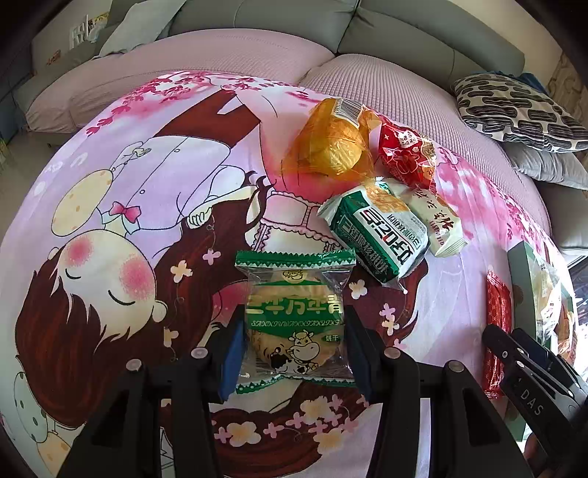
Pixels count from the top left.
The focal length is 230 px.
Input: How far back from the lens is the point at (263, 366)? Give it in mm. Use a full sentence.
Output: Looking through the camera, the point at (263, 366) is about 99 millimeters away.
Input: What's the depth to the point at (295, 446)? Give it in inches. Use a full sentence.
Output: The depth of the point at (295, 446) is 3.5 inches.
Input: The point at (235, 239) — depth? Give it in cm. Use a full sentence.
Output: The point at (235, 239) appears at a camera distance of 13.6 centimeters.
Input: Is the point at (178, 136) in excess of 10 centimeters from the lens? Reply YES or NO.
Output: YES
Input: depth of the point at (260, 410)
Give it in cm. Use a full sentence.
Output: Seen from the camera, the point at (260, 410) lies at a depth of 9.8 centimeters.
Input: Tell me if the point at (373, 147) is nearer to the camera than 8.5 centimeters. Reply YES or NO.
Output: NO
